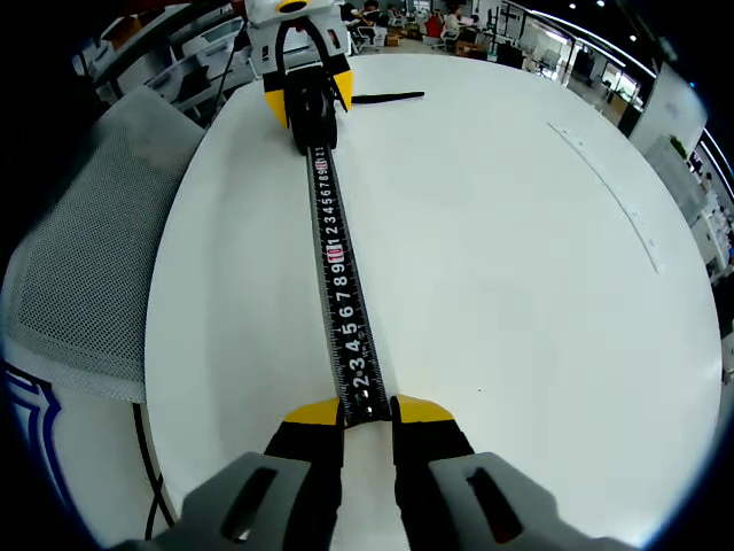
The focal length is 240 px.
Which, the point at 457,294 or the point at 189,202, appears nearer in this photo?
the point at 457,294

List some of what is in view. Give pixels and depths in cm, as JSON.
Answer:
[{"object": "thin black strap", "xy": [389, 96], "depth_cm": 26.2}]

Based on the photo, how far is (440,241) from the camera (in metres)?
0.164

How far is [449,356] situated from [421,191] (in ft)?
0.424

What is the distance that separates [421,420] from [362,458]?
61 mm

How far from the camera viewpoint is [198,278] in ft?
0.536

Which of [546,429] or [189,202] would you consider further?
[189,202]

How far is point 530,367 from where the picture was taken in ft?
0.406

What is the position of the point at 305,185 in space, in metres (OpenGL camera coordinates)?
(-0.057, 0.086, -0.196)

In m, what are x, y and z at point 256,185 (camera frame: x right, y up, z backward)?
(-0.111, 0.095, -0.203)

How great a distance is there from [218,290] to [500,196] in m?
0.244

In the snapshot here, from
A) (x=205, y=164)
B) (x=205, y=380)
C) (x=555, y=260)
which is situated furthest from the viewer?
(x=205, y=164)

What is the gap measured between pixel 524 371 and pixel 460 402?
47 millimetres

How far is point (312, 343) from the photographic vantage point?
0.456ft

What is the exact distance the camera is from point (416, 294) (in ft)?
0.488

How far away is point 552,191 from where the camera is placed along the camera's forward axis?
187 mm

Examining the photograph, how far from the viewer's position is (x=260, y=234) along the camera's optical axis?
0.577 feet

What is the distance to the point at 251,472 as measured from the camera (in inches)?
1.75
